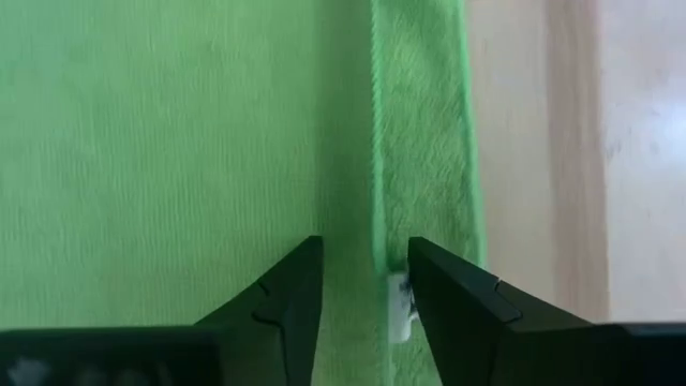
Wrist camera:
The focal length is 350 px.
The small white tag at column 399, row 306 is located 0.8 in from the end effector's fingertips.
